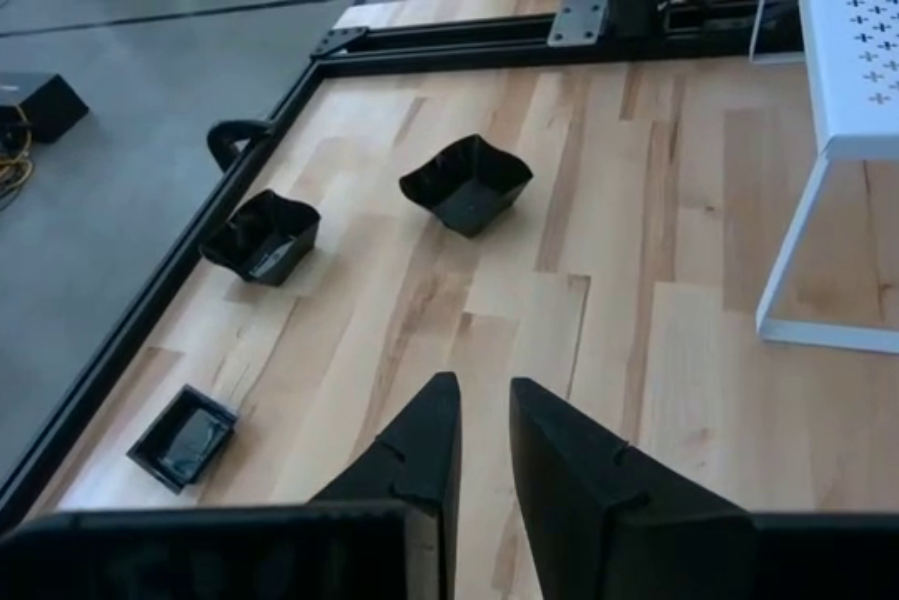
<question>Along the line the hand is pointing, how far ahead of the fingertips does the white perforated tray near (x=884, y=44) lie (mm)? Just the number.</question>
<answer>175</answer>
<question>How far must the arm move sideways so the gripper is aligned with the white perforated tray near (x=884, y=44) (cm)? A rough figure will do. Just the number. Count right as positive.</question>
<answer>19</answer>
